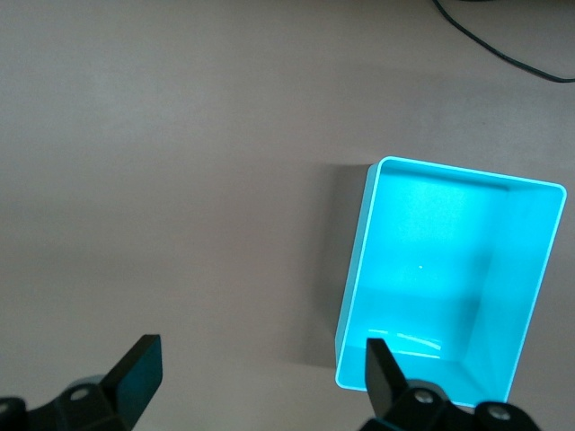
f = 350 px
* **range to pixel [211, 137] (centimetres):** 52.5
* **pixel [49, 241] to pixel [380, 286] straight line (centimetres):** 53.6
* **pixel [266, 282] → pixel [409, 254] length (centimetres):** 23.1
